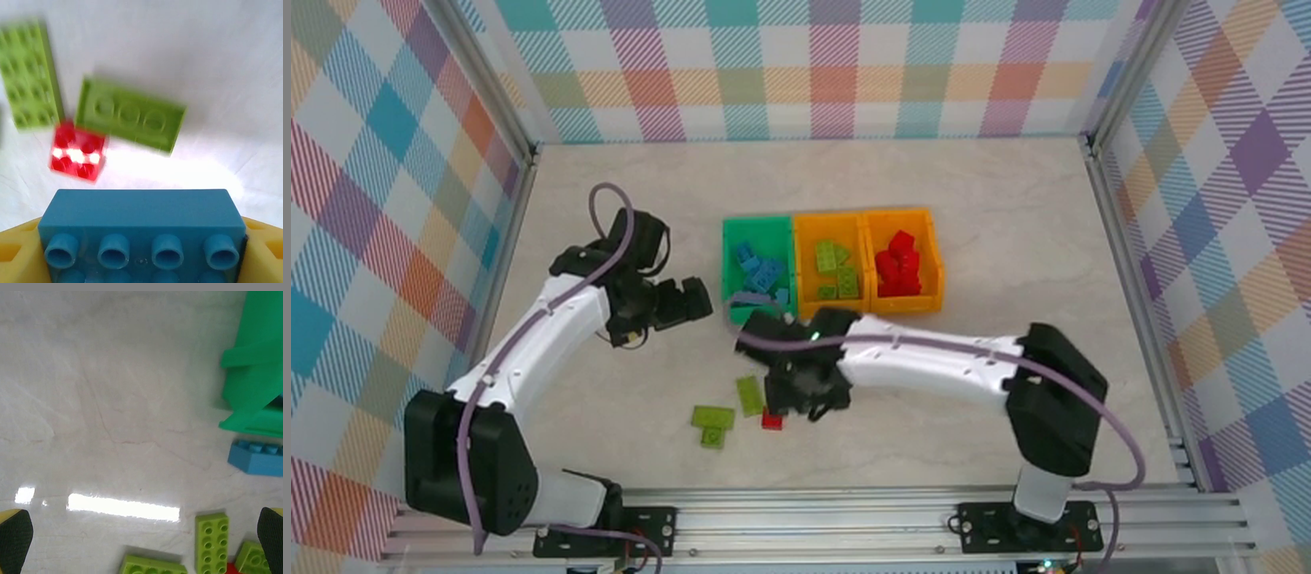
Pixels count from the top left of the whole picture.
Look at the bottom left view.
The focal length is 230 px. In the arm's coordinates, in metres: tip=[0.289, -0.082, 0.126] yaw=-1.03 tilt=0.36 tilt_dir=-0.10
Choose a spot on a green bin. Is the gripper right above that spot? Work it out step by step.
Green bin: at (264, 362)
Going straight down, the gripper lands at: (115, 452)
Offset right in the image ≈ 0.091 m
Offset up in the image ≈ 0.069 m
Image right, in the arm's axes = (cos(yaw), sin(yaw)) = (cos(-1.03), sin(-1.03)) = (0.515, -0.857)
Image up, in the arm's axes = (-sin(yaw), cos(yaw)) = (0.857, 0.515)
Move = offset right × image right + offset up × image up = 0.091 × (0.515, -0.857) + 0.069 × (0.857, 0.515) = (0.106, -0.042) m
Target = tip + move = (0.289, -0.082) + (0.106, -0.042) = (0.395, -0.124) m
Distance to move = √(0.106² + (-0.042)²) = 0.114 m
Lined up (within 0.02 m)? 0.114 ≥ 0.02, so no
